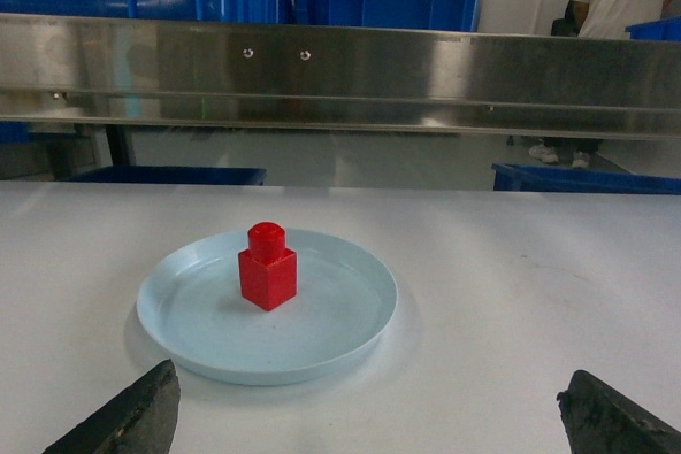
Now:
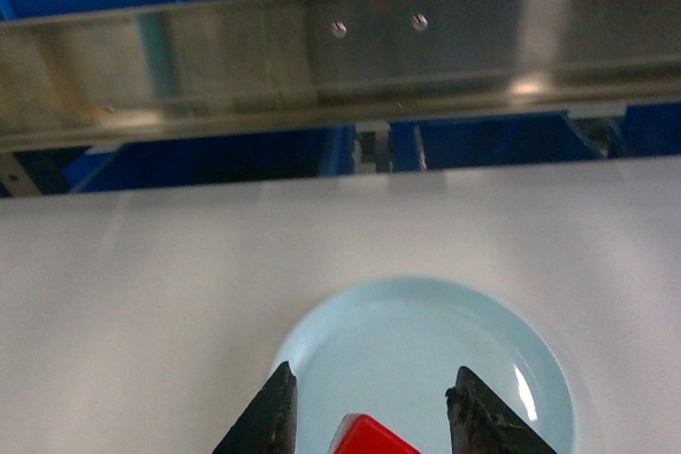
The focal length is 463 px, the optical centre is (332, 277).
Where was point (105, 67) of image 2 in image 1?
[61, 56]
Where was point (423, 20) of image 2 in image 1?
[308, 54]
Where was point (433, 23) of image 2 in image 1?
[315, 57]
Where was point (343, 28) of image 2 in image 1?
[251, 52]
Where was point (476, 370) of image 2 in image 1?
[333, 287]
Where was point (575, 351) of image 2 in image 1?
[410, 282]
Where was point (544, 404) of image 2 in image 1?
[380, 304]
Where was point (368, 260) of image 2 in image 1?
hidden
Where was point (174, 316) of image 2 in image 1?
[81, 253]
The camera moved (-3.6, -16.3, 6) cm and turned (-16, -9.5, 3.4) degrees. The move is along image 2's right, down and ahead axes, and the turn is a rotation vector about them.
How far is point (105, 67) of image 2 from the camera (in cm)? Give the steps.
In image 1: (61, 56)
Lens distortion: small
Corrected for the turn = (61, 56) rotated by (16, 9.5, -3.4) degrees = (100, -84)
Parallax in y = -84 − 67 = -151 px
Pixels from centre = -84 − 277 = -361 px
Depth = (focal length × move down − pixels from centre × move ahead) ÷ parallax = (463 × (-16.3) − (-361) × 6) ÷ (-151) = (-7546.9 − (-2166)) ÷ (-151) = -5380.9 ÷ (-151) = 35.6 cm
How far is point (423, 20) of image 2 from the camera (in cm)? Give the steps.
In image 1: (308, 54)
Lens distortion: small
Corrected for the turn = (308, 54) rotated by (16, 9.5, -3.4) degrees = (368, -137)
Parallax in y = -137 − 20 = -157 px
Pixels from centre = -137 − 277 = -414 px
Depth = (focal length × move down − pixels from centre × move ahead) ÷ parallax = (463 × (-16.3) − (-414) × 6) ÷ (-157) = (-7546.9 − (-2484)) ÷ (-157) = -5062.9 ÷ (-157) = 32.2 cm
